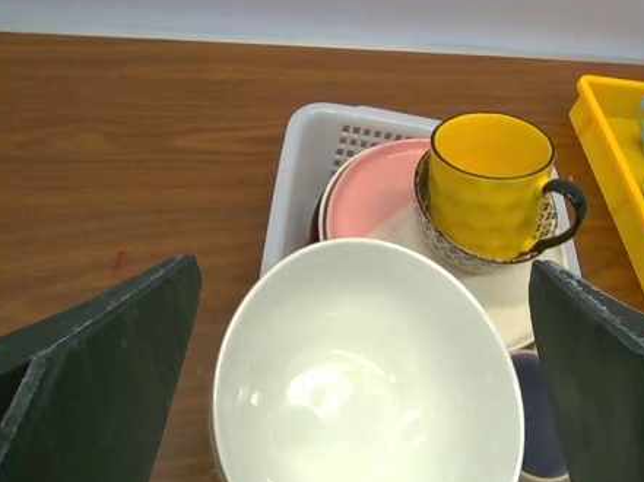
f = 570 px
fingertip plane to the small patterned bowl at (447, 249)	15cm
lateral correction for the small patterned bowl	Right
